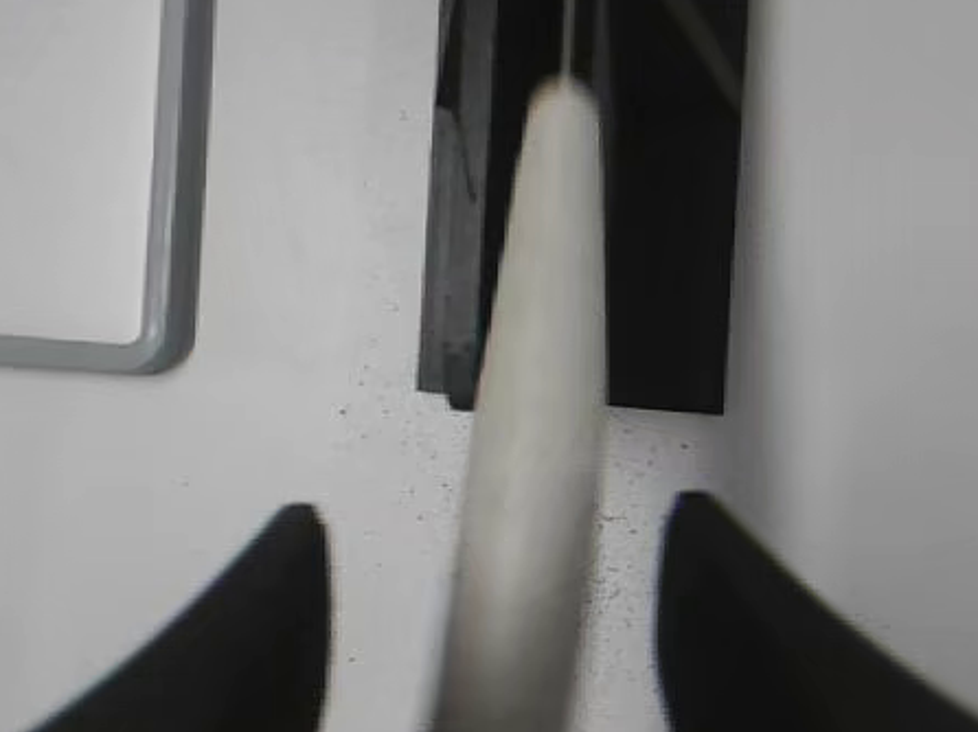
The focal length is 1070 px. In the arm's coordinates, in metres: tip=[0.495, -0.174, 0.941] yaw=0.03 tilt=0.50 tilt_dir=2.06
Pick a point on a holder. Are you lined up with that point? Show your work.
Holder: at (669, 141)
Spot straight below the gripper: (632, 473)
Offset right in the picture ≈ 0.010 m
Offset up in the picture ≈ 0.083 m
Picture right, in the arm's axes = (cos(yaw), sin(yaw)) = (cos(0.03), sin(0.03)) = (1.000, 0.030)
Picture up, in the arm's axes = (-sin(yaw), cos(yaw)) = (-0.030, 1.000)
Move = offset right × picture right + offset up × picture up = 0.010 × (1.000, 0.030) + 0.083 × (-0.030, 1.000) = (0.008, 0.083) m
New position = tip + move = (0.495, -0.174) + (0.008, 0.083) = (0.503, -0.091) m
Length of the move = √(0.008² + 0.083²) = 0.083 m
Lined up (within 0.02 m)? 0.083 ≥ 0.02, so no
